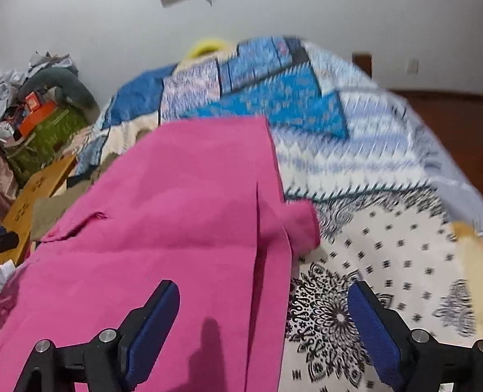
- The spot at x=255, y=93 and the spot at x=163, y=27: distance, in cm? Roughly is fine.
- 115 cm
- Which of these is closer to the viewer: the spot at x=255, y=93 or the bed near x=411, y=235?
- the bed near x=411, y=235
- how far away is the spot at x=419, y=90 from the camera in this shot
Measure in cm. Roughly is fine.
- 133 cm
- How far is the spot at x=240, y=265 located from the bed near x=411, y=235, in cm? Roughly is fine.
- 15 cm
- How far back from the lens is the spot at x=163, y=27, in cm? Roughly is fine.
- 120 cm
